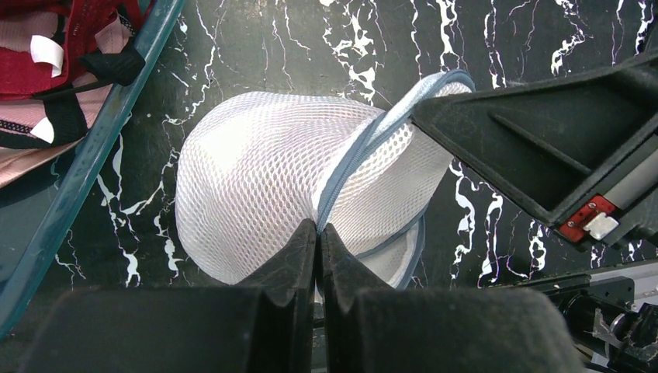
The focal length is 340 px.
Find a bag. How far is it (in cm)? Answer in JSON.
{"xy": [291, 158], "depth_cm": 15.7}
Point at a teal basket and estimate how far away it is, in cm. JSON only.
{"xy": [32, 207], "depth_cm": 27.1}
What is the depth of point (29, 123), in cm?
20.1
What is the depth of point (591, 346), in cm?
38.6
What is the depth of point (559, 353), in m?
0.030
